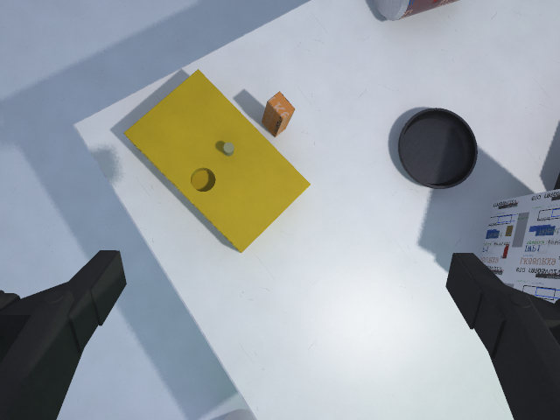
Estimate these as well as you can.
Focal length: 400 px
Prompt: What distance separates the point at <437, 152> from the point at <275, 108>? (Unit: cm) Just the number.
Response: 20

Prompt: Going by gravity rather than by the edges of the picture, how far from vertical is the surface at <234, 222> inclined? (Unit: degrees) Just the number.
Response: 90

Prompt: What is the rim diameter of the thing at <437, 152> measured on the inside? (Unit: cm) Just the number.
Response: 8

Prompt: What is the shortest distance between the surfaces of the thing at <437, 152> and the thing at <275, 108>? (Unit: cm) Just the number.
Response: 12

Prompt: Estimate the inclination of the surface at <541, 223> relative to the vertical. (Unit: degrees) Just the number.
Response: 0

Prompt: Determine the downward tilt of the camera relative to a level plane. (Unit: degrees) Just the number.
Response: 80

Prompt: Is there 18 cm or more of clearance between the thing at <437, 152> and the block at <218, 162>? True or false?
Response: false

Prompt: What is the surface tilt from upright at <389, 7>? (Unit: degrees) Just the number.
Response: 0

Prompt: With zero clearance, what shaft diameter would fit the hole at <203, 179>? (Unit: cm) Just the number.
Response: 2

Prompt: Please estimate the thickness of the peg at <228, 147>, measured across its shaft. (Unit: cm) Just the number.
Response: 1

